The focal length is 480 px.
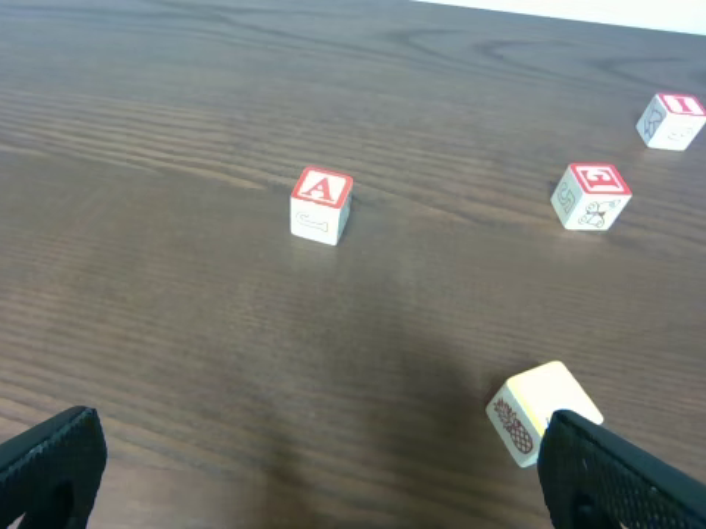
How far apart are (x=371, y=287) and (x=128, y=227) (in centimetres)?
15.2

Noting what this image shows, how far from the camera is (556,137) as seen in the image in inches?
15.15

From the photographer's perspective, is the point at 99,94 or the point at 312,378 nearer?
the point at 312,378

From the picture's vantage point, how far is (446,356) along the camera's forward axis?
0.814 ft

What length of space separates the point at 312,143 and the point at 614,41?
0.360 meters

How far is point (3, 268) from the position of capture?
25.4 centimetres

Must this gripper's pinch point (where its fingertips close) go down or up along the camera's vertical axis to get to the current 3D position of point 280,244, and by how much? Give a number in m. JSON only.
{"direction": "up", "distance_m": 0.046}

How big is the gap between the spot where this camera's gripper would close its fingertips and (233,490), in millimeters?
125

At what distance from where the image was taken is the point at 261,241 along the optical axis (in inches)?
11.26

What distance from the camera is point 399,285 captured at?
27.5cm

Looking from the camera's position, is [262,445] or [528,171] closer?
[262,445]

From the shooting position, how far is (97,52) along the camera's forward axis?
41.2 centimetres

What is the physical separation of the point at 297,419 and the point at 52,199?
215 millimetres

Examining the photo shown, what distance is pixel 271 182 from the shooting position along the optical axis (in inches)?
12.61

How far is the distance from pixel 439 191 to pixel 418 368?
5.39 inches

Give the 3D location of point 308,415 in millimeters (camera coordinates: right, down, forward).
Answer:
(-21, 70, 220)

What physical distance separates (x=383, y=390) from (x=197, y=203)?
16.7 centimetres

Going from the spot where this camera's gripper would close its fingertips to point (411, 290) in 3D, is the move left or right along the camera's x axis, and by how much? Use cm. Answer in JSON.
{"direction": "right", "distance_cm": 4.0}

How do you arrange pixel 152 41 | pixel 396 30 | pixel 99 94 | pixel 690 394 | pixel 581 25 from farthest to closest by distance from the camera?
1. pixel 581 25
2. pixel 396 30
3. pixel 152 41
4. pixel 99 94
5. pixel 690 394

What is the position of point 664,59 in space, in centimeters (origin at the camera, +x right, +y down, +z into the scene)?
(30.4, -20.1, 48.8)

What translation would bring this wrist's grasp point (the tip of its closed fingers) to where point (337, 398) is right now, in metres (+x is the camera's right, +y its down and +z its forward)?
(0.000, 0.030, 0.132)

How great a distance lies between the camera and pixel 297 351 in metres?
0.241

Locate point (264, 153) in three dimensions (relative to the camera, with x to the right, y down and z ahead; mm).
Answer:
(-64, -80, 339)

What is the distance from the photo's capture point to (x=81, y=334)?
0.766ft

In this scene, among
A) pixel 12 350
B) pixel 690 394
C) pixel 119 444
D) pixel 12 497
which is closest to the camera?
pixel 12 497

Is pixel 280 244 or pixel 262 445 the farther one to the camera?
pixel 280 244

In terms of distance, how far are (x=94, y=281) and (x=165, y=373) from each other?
0.244ft
